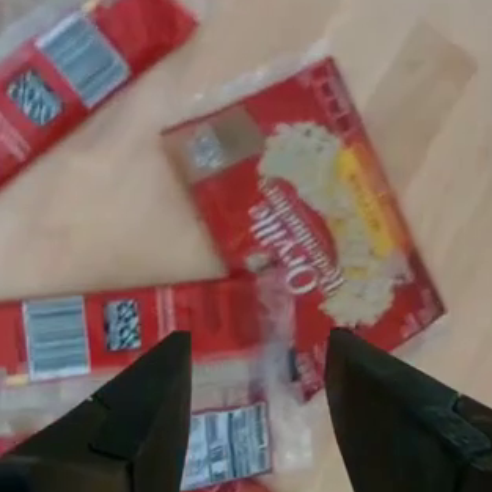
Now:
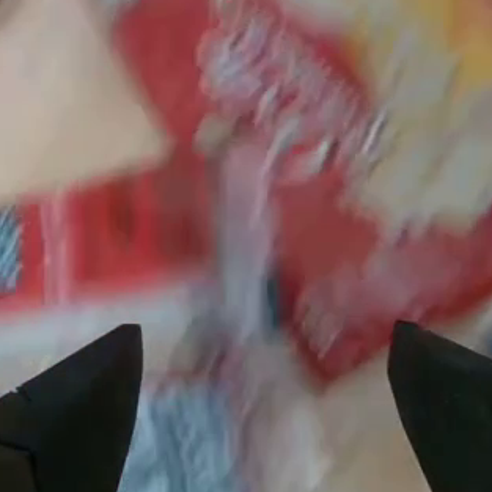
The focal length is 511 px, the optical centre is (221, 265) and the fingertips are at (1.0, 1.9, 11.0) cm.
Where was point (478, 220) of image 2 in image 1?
[376, 322]
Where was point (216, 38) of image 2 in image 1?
[260, 207]
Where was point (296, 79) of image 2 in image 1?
[302, 239]
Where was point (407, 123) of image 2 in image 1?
[352, 270]
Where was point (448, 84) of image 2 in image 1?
[370, 251]
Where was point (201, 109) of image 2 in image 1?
[251, 250]
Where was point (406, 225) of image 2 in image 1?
[347, 323]
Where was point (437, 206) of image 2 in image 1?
[361, 314]
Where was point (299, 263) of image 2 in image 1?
[302, 345]
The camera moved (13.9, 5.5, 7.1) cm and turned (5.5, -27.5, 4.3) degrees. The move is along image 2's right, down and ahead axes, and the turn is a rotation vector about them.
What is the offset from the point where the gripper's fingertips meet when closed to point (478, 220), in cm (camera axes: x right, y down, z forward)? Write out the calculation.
Same point in image 1: (376, 322)
Lens distortion: small
Without the rotation = (376, 322) rotated by (-5.5, 27.5, -4.3) degrees = (736, 374)
Disparity in x = 736 - 478 = 258 px
Pixels from centre = 736 - 221 = 515 px
Depth = (focal length * move right - pixels from centre * move ahead) / disparity = (511 * 13.9 - 515 * 7.1) / 258 = (7102.9 - 3656.5) / 258 = 3446.4 / 258 = 13.4 cm
Right of the camera = (x - centre x) * depth / focal length = (478 - 221) * 13.4 / 511 = 6.7 cm
Down from the camera = (y - centre y) * depth / focal length = (220 - 265) * 13.4 / 511 = -1.2 cm
Offset = (right, down, depth) - fingertips = (6.7, -1.2, 13.4) - (1.0, 1.9, 11.0) = (5.7, -3.1, 2.4) cm
Between the fingers? no
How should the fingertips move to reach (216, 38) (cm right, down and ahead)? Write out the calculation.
Same point in image 1: (260, 207)
Lens distortion: small
Without the rotation = (260, 207) rotated by (-5.5, 27.5, -4.3) degrees = (533, 238)
Disparity in x = 533 - 216 = 317 px
Pixels from centre = 533 - 221 = 312 px
Depth = (focal length * move right - pixels from centre * move ahead) / disparity = (511 * 13.9 - 312 * 7.1) / 317 = (7102.9 - 2215.2) / 317 = 4887.7 / 317 = 15.4 cm
Right of the camera = (x - centre x) * depth / focal length = (216 - 221) * 15.4 / 511 = -0.2 cm
Down from the camera = (y - centre y) * depth / focal length = (38 - 265) * 15.4 / 511 = -6.8 cm
Offset = (right, down, depth) - fingertips = (-0.2, -6.8, 15.4) - (1.0, 1.9, 11.0) = (-1.2, -8.7, 4.4) cm
Between the fingers? no
